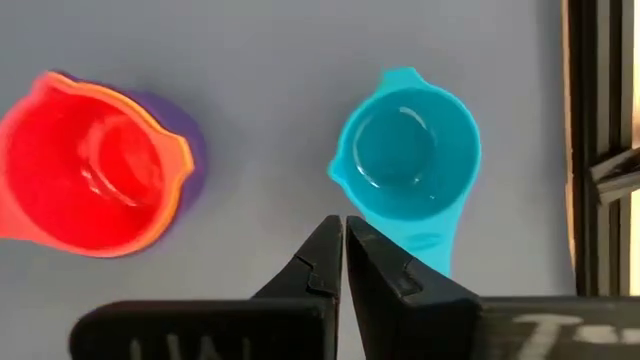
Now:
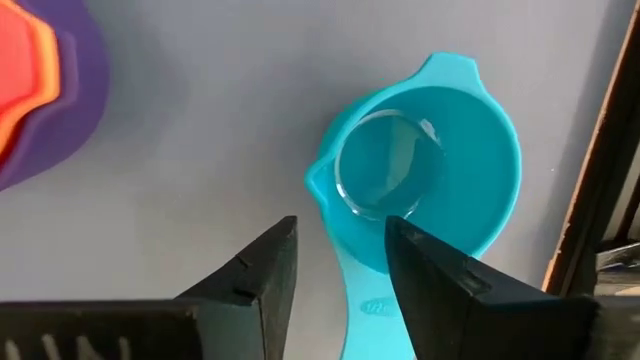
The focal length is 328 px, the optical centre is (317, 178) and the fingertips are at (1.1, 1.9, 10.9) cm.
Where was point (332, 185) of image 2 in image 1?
[352, 169]
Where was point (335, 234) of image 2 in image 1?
[358, 203]
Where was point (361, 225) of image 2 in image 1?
[378, 192]
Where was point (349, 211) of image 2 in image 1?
[368, 184]
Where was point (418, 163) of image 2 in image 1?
[418, 138]
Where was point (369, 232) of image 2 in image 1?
[385, 195]
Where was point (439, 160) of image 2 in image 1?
[431, 133]
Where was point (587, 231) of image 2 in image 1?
[583, 152]
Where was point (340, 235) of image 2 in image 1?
[362, 202]
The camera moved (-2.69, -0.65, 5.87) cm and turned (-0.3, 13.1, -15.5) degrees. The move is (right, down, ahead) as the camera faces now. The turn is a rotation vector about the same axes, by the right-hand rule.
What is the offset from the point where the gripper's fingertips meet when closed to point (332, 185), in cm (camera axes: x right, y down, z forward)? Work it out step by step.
Same point in image 1: (352, 169)
Lens distortion: small
Corrected for the turn = (352, 169) rotated by (0.3, -13.1, 15.5) degrees = (279, 167)
Disparity in x = 279 - 332 = -53 px
Pixels from centre = 279 - 317 = -38 px
Depth = (focal length × move right - pixels from centre × move ahead) / disparity = (328 × (-2.69) - (-38) × 5.87) / (-53) = (-882.32 - (-223.06)) / (-53) = -659.26 / (-53) = 12.4 cm
Right of the camera = (x - centre x) × depth / focal length = (332 - 317) × 12.4 / 328 = 0.6 cm
Down from the camera = (y - centre y) × depth / focal length = (185 - 178) × 12.4 / 328 = 0.3 cm
From the fingertips = (right, down, depth) - fingertips = (0.6, 0.3, 12.4) - (1.1, 1.9, 10.9) = (-0.5, -1.6, 1.5) cm
Would closing now pinch that exact spot? no
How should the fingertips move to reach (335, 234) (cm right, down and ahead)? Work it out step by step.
Same point in image 1: (358, 203)
Lens distortion: small
Corrected for the turn = (358, 203) rotated by (0.3, -13.1, 15.5) degrees = (276, 201)
Disparity in x = 276 - 335 = -59 px
Pixels from centre = 276 - 317 = -41 px
Depth = (focal length × move right - pixels from centre × move ahead) / disparity = (328 × (-2.69) - (-41) × 5.87) / (-59) = (-882.32 - (-240.67)) / (-59) = -641.65 / (-59) = 10.9 cm
Right of the camera = (x - centre x) × depth / focal length = (335 - 317) × 10.9 / 328 = 0.6 cm
Down from the camera = (y - centre y) × depth / focal length = (234 - 178) × 10.9 / 328 = 1.9 cm
From the fingertips = (right, down, depth) - fingertips = (0.6, 1.9, 10.9) - (1.1, 1.9, 10.9) = (-0.5, 0.0, 0.0) cm
Would closing now pinch that exact spot? yes
